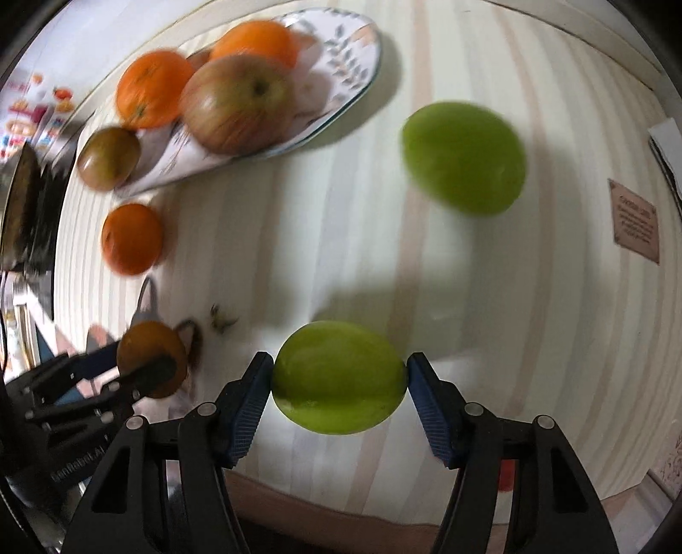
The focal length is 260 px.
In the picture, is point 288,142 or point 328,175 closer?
point 288,142

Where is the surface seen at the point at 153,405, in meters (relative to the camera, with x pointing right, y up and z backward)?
(-0.182, -0.114, -0.193)

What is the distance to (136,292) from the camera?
0.20m

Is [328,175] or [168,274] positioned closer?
[328,175]

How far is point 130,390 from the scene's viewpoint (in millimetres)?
98

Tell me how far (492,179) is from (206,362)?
20.5 centimetres

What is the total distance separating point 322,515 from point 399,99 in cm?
30.4

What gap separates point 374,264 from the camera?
0.14 m

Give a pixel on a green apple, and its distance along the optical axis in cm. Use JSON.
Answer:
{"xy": [339, 376], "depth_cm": 9.5}

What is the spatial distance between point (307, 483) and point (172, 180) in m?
0.25

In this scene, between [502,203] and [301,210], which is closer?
[502,203]

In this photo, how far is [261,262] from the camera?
15.8 cm

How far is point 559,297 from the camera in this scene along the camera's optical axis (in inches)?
4.48

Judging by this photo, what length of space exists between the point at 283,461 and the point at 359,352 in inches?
4.96

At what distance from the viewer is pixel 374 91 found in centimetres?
13.7

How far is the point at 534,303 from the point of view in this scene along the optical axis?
0.12 meters

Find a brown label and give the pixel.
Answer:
[635, 224]

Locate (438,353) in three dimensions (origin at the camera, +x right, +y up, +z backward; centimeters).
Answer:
(5.4, -3.5, -13.3)

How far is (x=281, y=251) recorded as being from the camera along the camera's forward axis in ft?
0.51
